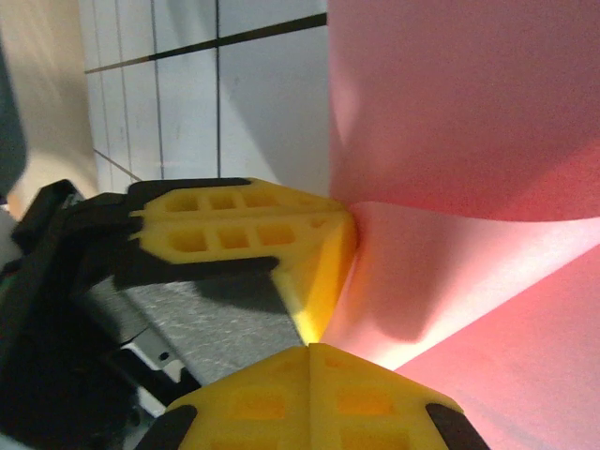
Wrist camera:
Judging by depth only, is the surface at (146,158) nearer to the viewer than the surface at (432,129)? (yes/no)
No
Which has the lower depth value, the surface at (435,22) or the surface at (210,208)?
The surface at (435,22)
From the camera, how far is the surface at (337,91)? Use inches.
Approximately 4.8 inches
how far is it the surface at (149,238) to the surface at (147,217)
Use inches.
Approximately 0.4 inches
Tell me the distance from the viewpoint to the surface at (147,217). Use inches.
Approximately 4.2 inches
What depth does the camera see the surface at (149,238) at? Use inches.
Approximately 3.8 inches
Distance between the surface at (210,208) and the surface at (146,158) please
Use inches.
Approximately 9.0 inches
